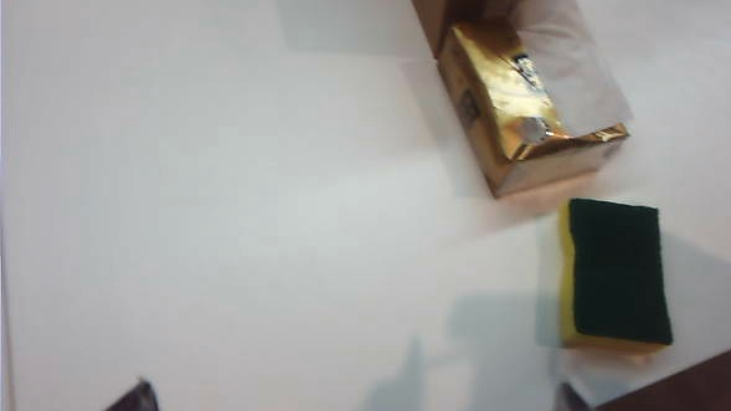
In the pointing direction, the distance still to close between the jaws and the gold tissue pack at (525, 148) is 30.4 centimetres.
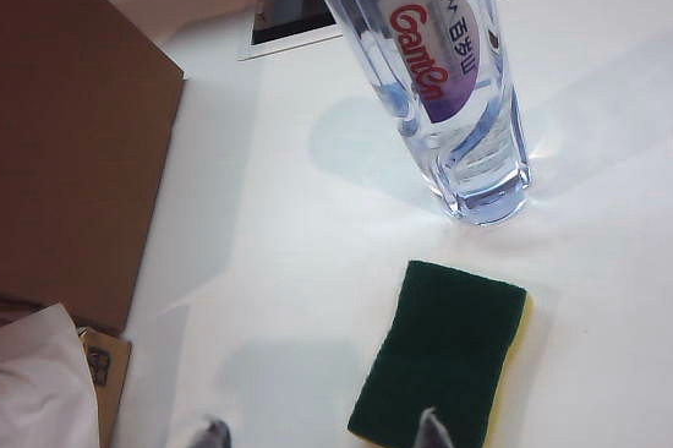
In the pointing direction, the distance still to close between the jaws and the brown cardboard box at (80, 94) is 30.7 centimetres.
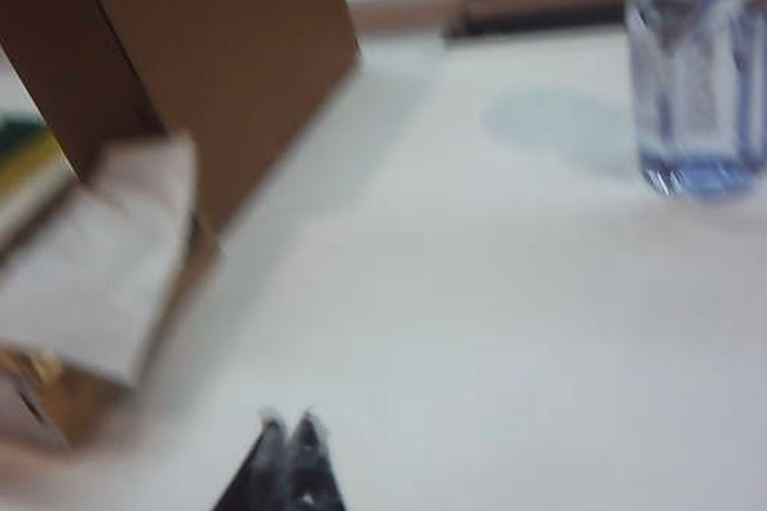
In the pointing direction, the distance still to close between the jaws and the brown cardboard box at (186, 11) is 32.4 centimetres.
